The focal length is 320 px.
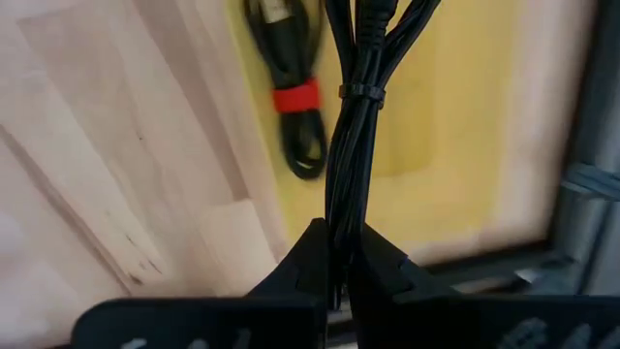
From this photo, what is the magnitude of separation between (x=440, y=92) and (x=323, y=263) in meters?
0.197

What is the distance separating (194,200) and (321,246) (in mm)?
194

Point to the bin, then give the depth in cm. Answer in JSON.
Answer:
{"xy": [455, 115], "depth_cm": 23.6}

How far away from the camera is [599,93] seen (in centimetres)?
22.6

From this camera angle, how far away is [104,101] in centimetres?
20.6

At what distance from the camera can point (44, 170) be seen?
0.740ft

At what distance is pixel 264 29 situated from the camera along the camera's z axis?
0.625 feet

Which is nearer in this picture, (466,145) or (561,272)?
(466,145)

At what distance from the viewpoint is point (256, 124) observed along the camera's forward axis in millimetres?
225

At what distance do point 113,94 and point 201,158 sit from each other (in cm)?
6.9

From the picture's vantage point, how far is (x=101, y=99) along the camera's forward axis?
0.205 metres

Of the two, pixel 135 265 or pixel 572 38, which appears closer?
pixel 572 38

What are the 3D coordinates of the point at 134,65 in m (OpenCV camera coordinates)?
(-0.109, -0.071, 0.197)

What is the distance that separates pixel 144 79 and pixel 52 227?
151mm

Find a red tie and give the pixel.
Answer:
[294,97]

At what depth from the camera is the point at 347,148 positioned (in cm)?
8.9

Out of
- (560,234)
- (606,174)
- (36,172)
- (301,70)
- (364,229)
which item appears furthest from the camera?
(560,234)

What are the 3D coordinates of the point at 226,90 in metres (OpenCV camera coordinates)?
(-0.055, -0.058, 0.211)

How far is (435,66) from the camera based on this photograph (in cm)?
21.6
